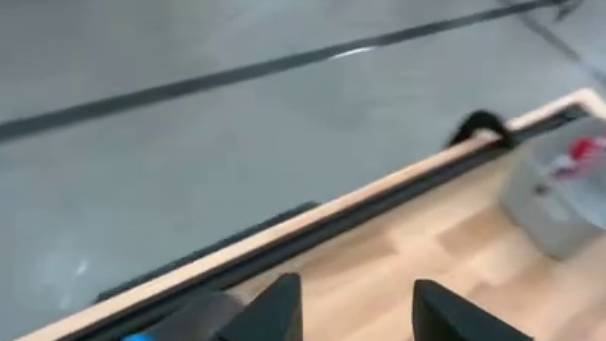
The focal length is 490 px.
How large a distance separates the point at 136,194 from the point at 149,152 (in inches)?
7.01

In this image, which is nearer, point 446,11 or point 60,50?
point 60,50

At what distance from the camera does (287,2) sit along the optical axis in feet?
8.00

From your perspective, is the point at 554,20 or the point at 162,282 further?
the point at 554,20

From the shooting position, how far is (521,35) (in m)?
2.78

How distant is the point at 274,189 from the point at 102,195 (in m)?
0.53

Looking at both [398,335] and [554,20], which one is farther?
[554,20]

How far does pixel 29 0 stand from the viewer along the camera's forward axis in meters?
2.00

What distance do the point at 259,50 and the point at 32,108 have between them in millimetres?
903

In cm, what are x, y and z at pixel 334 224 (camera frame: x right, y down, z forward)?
(3.4, 5.9, 53.0)

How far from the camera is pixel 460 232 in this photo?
1.890 ft

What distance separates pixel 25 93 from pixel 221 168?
2.290 feet

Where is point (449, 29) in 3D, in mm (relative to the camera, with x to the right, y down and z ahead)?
(777, -738, 2645)

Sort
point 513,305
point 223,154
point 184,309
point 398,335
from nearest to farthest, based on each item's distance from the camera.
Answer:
point 184,309
point 398,335
point 513,305
point 223,154

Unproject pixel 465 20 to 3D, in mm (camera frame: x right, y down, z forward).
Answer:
(890, -817, 2747)

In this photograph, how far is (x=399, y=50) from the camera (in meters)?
2.39

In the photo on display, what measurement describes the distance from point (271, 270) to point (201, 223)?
1.05 m

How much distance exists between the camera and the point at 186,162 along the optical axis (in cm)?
164.4

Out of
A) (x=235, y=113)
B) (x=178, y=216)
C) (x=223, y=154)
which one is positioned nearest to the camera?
(x=178, y=216)

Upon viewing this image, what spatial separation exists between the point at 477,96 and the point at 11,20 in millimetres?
1935

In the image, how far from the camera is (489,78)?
2422mm

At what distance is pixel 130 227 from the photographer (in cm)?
143.4

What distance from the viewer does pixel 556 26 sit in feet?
9.73
